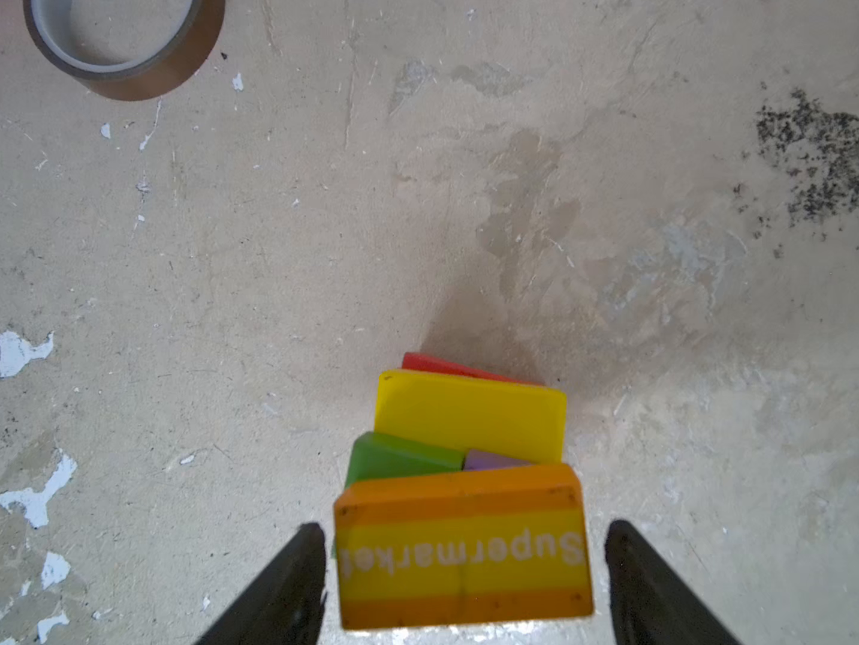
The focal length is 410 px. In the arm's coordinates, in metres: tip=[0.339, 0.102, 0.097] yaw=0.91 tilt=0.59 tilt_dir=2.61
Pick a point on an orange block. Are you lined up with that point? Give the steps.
Orange block: at (454, 547)
Spot straight below the gripper: (458, 548)
Offset right in the picture ≈ -0.001 m
Offset up in the picture ≈ 0.003 m
Picture right, in the arm's axes = (cos(yaw), sin(yaw)) = (cos(0.91), sin(0.91)) = (0.614, 0.790)
Picture up, in the arm's axes = (-sin(yaw), cos(yaw)) = (-0.790, 0.614)
Move = offset right · picture right + offset up · picture up = -0.001 · (0.614, 0.790) + 0.003 · (-0.790, 0.614) = (-0.003, 0.001) m
Target = tip + move = (0.339, 0.102) + (-0.003, 0.001) = (0.336, 0.103) m
Distance to move = √((-0.003)² + 0.001²) = 0.003 m
Lined up (within 0.02 m)? 0.003 < 0.02, so yes
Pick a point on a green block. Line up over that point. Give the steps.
Green block: at (386, 457)
Spot straight below the gripper: (458, 548)
Offset right in the picture ≈ -0.022 m
Offset up in the picture ≈ 0.016 m
Picture right, in the arm's axes = (cos(yaw), sin(yaw)) = (cos(0.91), sin(0.91)) = (0.614, 0.790)
Picture up, in the arm's axes = (-sin(yaw), cos(yaw)) = (-0.790, 0.614)
Move = offset right · picture right + offset up · picture up = -0.022 · (0.614, 0.790) + 0.016 · (-0.790, 0.614) = (-0.026, -0.008) m
Target = tip + move = (0.339, 0.102) + (-0.026, -0.008) = (0.313, 0.094) m
Distance to move = √((-0.026)² + (-0.008)²) = 0.027 m
Lined up to begin with (within 0.02 m)? 0.027 ≥ 0.02, so no
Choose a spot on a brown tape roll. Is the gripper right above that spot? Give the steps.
Brown tape roll: at (146, 77)
Spot straight below the gripper: (458, 548)
Offset right in the picture ≈ -0.157 m
Offset up in the picture ≈ 0.171 m
Picture right, in the arm's axes = (cos(yaw), sin(yaw)) = (cos(0.91), sin(0.91)) = (0.614, 0.790)
Picture up, in the arm's axes = (-sin(yaw), cos(yaw)) = (-0.790, 0.614)
Move = offset right · picture right + offset up · picture up = -0.157 · (0.614, 0.790) + 0.171 · (-0.790, 0.614) = (-0.231, -0.019) m
Target = tip + move = (0.339, 0.102) + (-0.231, -0.019) = (0.108, 0.083) m
Distance to move = √((-0.231)² + (-0.019)²) = 0.232 m
Lined up (within 0.02 m)? 0.232 ≥ 0.02, so no
